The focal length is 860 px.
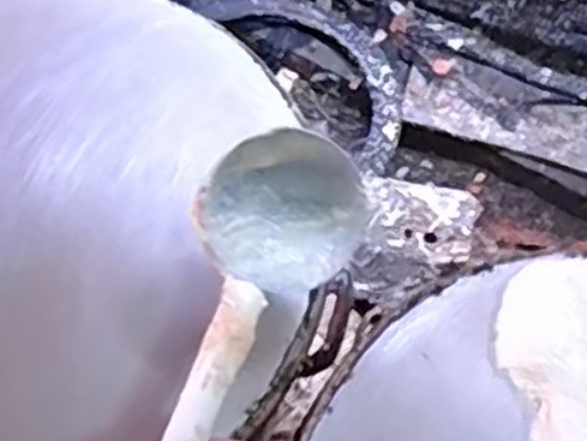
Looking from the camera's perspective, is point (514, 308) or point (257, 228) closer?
point (257, 228)

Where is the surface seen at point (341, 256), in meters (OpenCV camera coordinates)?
(0.026, 0.020, 0.478)

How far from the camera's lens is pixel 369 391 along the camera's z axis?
1.684 ft

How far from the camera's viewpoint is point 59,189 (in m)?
0.551

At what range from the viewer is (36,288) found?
0.528m

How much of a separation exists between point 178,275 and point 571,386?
0.792 feet

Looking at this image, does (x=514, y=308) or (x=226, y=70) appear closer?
(x=514, y=308)

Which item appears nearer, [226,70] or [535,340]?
[535,340]

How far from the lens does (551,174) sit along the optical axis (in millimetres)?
1552

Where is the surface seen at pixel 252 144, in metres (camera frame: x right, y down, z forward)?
(-0.022, -0.040, 0.457)

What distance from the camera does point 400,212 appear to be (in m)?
1.218

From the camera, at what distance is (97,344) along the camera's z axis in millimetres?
510

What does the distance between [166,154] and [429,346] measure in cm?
20.8

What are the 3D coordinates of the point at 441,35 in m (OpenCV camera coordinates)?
(0.271, -0.341, 1.598)

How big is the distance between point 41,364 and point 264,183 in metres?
0.171

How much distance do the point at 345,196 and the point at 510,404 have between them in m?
0.160

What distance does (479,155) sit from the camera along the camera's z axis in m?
1.562

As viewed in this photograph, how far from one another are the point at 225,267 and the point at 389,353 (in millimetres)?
127

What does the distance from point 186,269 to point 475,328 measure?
0.594 ft

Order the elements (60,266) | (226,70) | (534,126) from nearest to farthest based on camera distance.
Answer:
(60,266), (226,70), (534,126)

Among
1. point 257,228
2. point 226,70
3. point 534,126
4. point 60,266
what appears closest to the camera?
point 257,228

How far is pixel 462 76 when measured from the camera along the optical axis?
1576 millimetres

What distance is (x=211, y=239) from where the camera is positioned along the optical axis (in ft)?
1.490
